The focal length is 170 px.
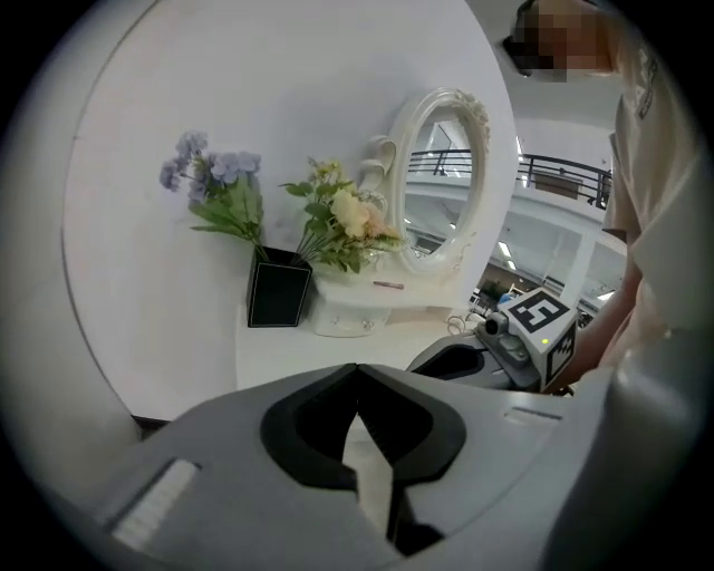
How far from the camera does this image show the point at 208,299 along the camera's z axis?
0.285m

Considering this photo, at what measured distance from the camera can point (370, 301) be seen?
12.33 inches

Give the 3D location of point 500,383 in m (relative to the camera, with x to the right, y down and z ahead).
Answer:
(0.127, 0.089, 0.109)

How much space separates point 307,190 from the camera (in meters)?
0.254

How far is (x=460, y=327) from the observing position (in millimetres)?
630

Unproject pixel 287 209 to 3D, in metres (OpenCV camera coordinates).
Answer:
(-0.144, -0.154, 0.317)

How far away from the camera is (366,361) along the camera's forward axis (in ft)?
0.928

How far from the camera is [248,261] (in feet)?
0.993

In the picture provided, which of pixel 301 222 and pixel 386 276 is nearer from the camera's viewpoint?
pixel 301 222

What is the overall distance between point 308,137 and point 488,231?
961mm

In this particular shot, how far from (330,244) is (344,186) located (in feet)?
0.329

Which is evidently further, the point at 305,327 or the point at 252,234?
the point at 305,327

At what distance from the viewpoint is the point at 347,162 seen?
339mm

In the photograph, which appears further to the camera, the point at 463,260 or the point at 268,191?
the point at 463,260

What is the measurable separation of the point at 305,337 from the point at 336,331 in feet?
0.191

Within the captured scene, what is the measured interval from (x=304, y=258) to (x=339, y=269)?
0.076 metres

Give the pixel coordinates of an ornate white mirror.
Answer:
[441,189]

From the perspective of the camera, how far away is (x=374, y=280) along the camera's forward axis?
1.448 ft
